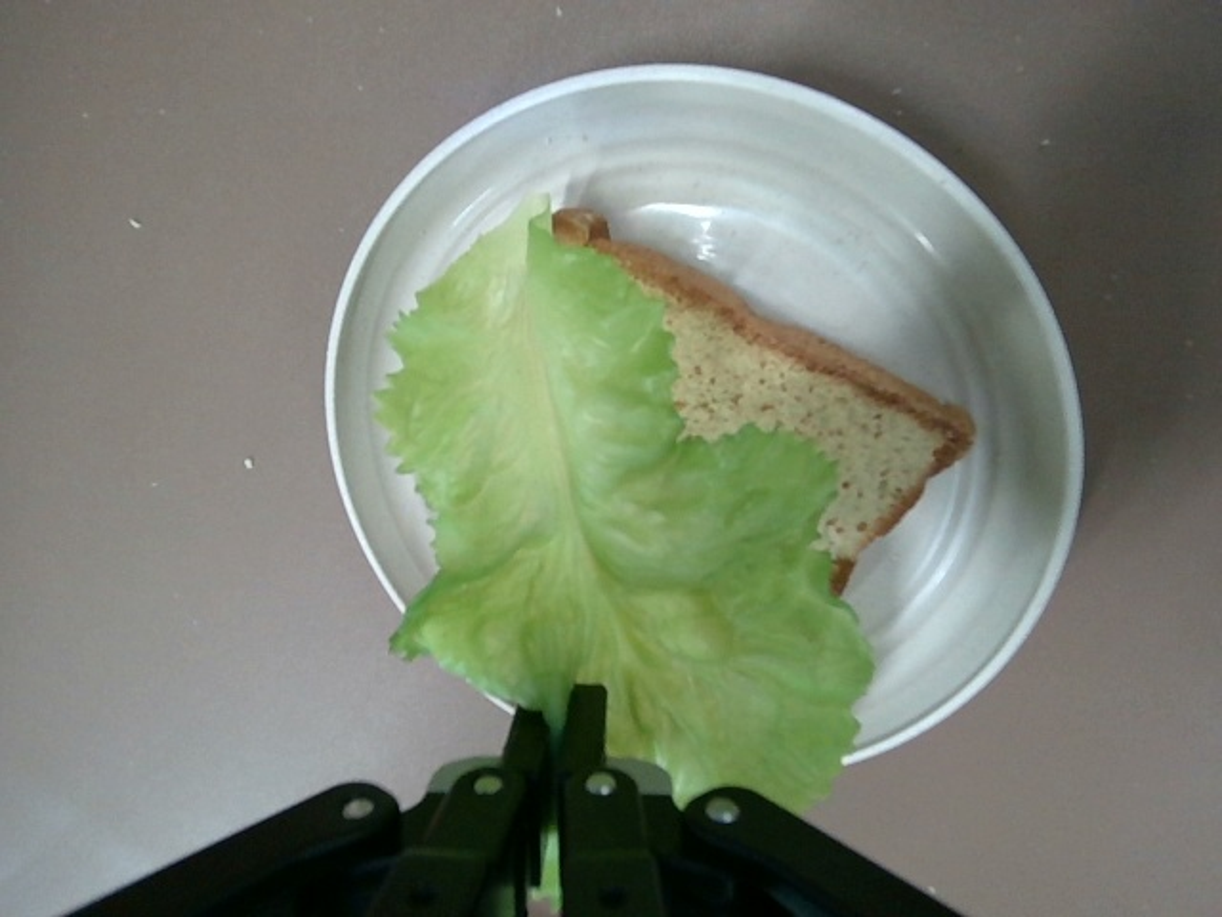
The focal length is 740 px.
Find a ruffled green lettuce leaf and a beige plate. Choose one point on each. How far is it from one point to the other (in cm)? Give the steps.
Ruffled green lettuce leaf: pixel (594, 518), depth ~ 14.7 cm
Beige plate: pixel (955, 213), depth ~ 15.3 cm
Difference in the image plane ~ 9.8 cm
Depth difference = 15.3 - 14.7 = 0.6 cm
Total distance = sqrt(difference in the image plane**2 + depth difference**2) = sqrt(9.8**2 + 0.6**2) = 9.8 cm
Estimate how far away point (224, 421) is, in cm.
26.9
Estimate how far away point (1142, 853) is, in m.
0.225
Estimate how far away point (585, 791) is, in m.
0.115
